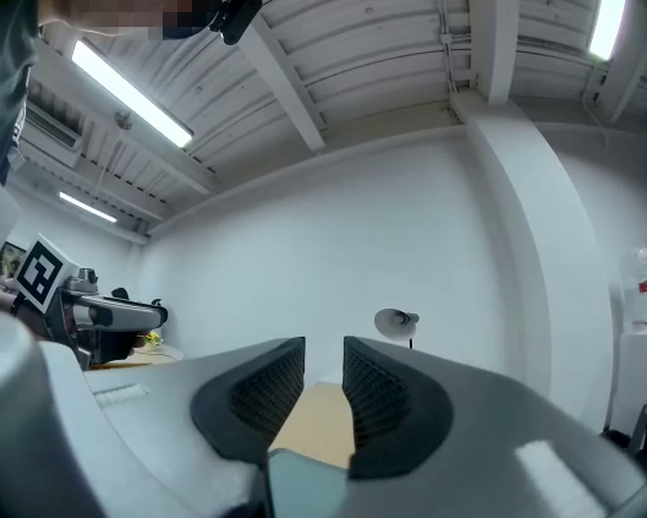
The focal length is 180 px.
- estimated depth of the spot at x=181, y=157: 164 cm
- distance camera to the spot at x=396, y=273: 109 cm
- true distance the spot at x=465, y=150 to the spot at x=346, y=234: 128 cm
- the spot at x=459, y=169 ↔ the spot at x=181, y=157 distance: 278 cm
- the spot at x=345, y=162 depth value: 160 cm
- depth at the spot at x=346, y=234: 133 cm
- greater camera distance (the spot at x=459, y=169, the spot at x=237, y=109): The spot at x=237, y=109
- the spot at x=465, y=150 distance from lens: 118 cm
